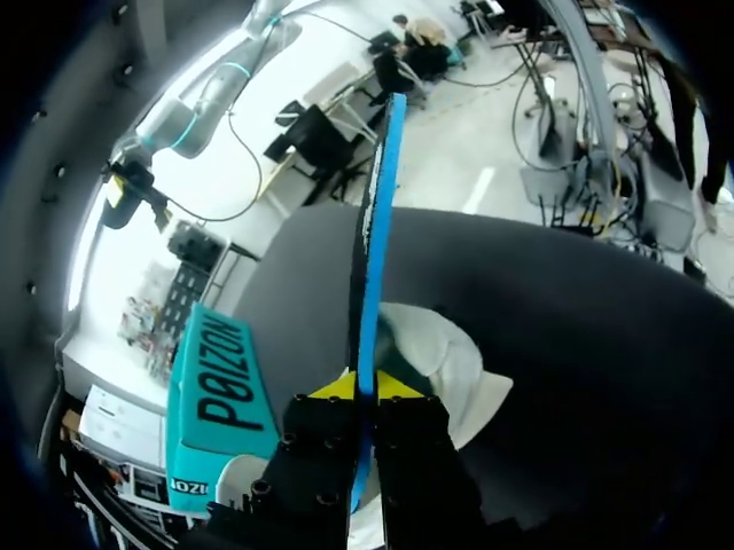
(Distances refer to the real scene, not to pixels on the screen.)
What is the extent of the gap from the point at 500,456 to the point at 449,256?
204mm

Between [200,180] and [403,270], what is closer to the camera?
[403,270]

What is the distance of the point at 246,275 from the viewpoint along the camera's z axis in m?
2.767

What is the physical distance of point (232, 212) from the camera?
2433mm

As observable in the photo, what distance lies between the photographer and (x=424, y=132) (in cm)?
204.0

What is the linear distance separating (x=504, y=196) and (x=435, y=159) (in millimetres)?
815

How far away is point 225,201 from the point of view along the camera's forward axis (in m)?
2.341

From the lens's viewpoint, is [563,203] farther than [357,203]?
No

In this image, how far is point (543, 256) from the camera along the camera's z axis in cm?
17.6

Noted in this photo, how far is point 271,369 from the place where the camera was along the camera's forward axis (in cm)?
39.9

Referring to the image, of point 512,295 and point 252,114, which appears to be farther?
point 252,114

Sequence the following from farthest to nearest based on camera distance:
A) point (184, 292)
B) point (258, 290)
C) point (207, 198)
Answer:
point (207, 198), point (184, 292), point (258, 290)

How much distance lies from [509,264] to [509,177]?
4.259ft

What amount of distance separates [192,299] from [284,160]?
176.9cm

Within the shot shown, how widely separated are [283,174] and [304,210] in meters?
2.285

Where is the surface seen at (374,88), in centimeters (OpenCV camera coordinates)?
(7.2, -263.2, 252.5)

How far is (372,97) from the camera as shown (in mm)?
2434

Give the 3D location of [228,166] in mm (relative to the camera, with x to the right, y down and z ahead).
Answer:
(-1629, -1341, 2240)

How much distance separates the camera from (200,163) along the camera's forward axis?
2025 mm

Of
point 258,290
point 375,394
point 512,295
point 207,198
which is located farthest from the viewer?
point 207,198

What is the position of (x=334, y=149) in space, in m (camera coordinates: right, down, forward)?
(-0.312, -1.187, 1.924)

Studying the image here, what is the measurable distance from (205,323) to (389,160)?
522 mm

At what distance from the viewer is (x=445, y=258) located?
255 mm
